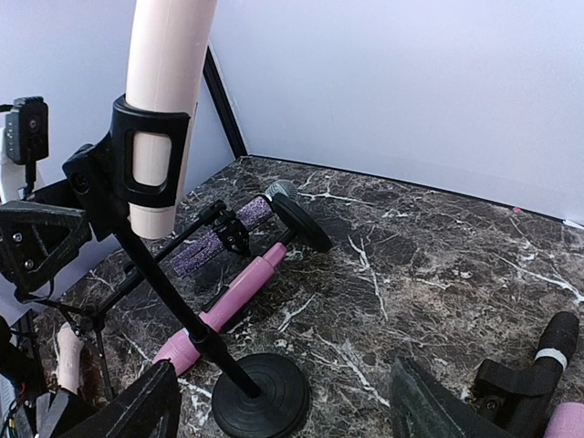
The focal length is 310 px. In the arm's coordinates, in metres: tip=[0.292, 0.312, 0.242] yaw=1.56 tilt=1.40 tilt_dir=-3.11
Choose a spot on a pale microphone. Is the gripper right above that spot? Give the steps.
Pale microphone: pixel (171, 29)
Going straight down, the gripper lands: below the picture
Gap right in the picture ≈ -0.018 m
Gap up in the picture ≈ 0.076 m
Picture right, in the arm's axes = (cos(yaw), sin(yaw)) = (cos(1.56), sin(1.56)) = (0.011, 1.000)
Picture up, in the arm's axes = (-sin(yaw), cos(yaw)) = (-1.000, 0.011)
Move = gap right · picture right + gap up · picture up = -0.018 · (0.011, 1.000) + 0.076 · (-1.000, 0.011) = (-0.076, -0.017) m
Target = tip + move = (0.292, 0.312) + (-0.076, -0.017) = (0.216, 0.295) m
Length of the move = √((-0.076)² + (-0.017)²) = 0.078 m
Lined up (within 0.02 m)? 0.078 ≥ 0.02, so no
